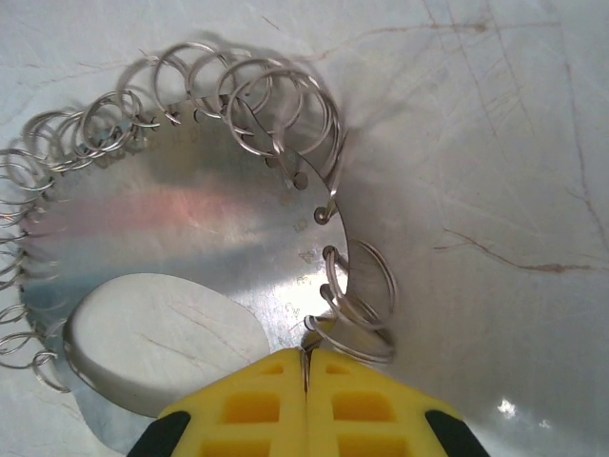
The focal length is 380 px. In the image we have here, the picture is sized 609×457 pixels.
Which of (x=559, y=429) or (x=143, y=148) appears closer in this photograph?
(x=559, y=429)

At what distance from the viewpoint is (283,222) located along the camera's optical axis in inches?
4.21

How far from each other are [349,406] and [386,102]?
0.07 m

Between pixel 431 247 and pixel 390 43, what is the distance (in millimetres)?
49

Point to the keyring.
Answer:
(191, 219)

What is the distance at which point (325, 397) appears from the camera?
68mm

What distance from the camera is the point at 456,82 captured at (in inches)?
3.25

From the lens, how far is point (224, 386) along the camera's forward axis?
7.3cm

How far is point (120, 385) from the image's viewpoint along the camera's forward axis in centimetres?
15.5

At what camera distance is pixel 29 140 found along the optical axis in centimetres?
15.6

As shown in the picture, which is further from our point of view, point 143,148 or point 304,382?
point 143,148

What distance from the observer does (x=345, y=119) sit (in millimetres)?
95

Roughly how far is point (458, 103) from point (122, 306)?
0.447 ft

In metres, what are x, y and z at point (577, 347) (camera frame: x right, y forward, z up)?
(0.060, 0.080, -0.025)

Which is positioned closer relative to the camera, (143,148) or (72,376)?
(143,148)

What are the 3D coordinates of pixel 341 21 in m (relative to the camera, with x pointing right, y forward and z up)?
(0.010, 0.091, 0.051)

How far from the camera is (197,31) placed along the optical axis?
0.362 ft

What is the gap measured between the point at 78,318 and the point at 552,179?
17.7 centimetres
